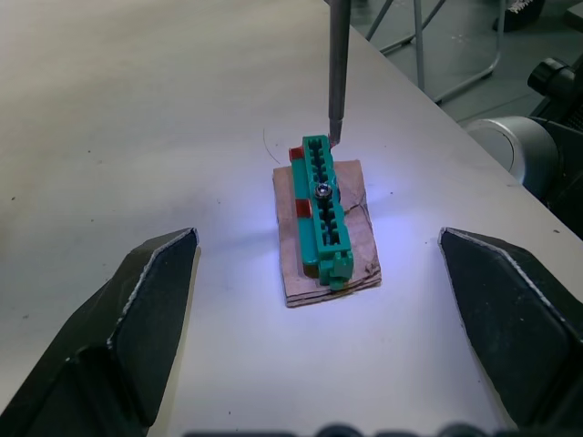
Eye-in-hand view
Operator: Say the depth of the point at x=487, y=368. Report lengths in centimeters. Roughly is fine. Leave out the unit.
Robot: 8
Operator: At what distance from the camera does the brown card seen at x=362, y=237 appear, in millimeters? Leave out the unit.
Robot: 106
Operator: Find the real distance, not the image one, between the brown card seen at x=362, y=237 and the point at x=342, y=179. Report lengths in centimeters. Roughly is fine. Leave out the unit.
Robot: 2
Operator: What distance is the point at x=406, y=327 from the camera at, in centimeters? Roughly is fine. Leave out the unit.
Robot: 9
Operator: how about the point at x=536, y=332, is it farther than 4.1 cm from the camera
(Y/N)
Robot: Y.
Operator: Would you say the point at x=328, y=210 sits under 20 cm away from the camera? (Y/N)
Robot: Y.
